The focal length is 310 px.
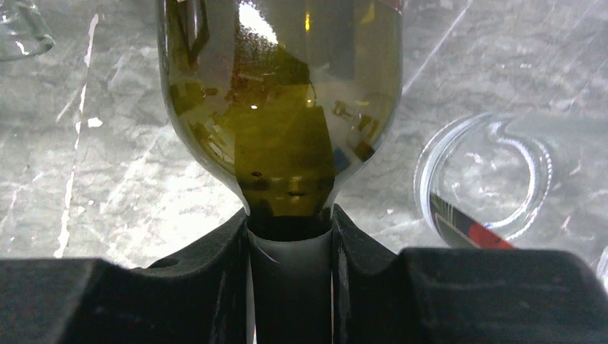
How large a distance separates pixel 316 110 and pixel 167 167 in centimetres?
16.1

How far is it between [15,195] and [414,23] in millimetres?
280

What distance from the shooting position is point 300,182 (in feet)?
0.283

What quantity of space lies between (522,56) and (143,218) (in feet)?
0.890

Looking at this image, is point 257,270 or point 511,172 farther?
point 511,172

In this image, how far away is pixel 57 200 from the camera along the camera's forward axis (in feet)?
0.671

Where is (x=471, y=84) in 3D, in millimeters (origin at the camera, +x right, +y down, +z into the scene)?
(105, -56, 201)

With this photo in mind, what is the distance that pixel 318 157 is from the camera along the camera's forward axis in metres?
0.080

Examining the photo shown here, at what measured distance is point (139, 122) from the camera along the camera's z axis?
196 millimetres

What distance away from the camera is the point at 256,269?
0.105m

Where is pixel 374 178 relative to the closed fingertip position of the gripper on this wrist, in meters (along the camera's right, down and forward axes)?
(0.050, -0.013, 0.062)

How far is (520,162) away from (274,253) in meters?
0.196

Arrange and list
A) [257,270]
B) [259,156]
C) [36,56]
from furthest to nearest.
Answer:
[36,56]
[257,270]
[259,156]

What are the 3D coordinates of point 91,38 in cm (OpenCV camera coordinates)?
(-13.0, -7.9, 18.4)

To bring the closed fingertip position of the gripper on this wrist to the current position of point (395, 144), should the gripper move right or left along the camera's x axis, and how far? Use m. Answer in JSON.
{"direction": "right", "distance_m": 0.063}

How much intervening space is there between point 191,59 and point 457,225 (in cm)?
13.7

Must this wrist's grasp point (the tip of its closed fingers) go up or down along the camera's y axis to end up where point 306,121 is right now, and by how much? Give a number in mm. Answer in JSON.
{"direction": "up", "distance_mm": 30}

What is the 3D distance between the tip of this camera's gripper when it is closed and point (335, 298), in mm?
47

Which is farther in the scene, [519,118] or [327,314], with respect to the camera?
[519,118]

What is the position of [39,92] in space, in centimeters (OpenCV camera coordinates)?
(-16.6, -4.8, 18.9)

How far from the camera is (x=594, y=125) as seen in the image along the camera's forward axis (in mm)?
211

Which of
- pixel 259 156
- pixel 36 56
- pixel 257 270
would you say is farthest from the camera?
pixel 36 56

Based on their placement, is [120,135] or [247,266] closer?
[247,266]

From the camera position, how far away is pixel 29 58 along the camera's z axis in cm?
18.5

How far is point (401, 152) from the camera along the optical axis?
0.208 metres

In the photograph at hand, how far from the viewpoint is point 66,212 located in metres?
0.207

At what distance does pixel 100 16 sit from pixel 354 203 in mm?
194
